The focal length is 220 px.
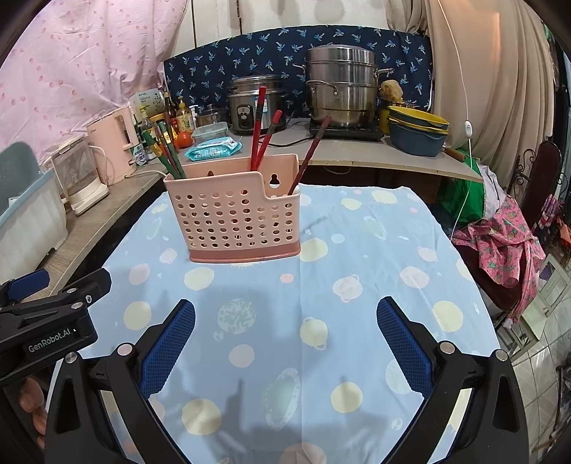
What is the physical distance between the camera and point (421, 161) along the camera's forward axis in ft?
2.04

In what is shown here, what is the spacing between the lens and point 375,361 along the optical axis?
0.21m

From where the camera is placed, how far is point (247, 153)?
0.70 m

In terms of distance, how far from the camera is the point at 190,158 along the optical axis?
73.9 centimetres

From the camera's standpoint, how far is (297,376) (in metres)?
0.21

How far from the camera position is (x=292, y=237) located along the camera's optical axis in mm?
343

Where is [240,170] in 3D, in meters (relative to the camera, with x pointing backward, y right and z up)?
(-0.325, -0.067, 0.092)

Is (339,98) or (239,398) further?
(339,98)

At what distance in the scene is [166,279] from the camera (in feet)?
1.04

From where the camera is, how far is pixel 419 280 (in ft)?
0.96

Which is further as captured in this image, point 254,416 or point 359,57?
point 359,57

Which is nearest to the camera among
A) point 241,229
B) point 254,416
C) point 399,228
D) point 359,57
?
point 254,416

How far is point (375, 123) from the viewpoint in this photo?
2.573 feet

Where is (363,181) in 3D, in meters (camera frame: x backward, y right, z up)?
(-0.741, 0.270, 0.178)

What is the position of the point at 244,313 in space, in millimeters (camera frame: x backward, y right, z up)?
(-274, -53, -104)

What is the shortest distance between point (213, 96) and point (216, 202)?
3.637 feet

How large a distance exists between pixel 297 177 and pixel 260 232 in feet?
0.32

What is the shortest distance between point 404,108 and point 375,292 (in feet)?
2.53

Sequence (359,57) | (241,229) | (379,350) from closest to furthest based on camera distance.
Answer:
(379,350) < (241,229) < (359,57)

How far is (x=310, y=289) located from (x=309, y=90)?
76.4 centimetres

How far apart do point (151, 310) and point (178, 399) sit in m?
0.14

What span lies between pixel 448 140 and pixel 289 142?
829mm

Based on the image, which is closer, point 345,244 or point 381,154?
point 345,244
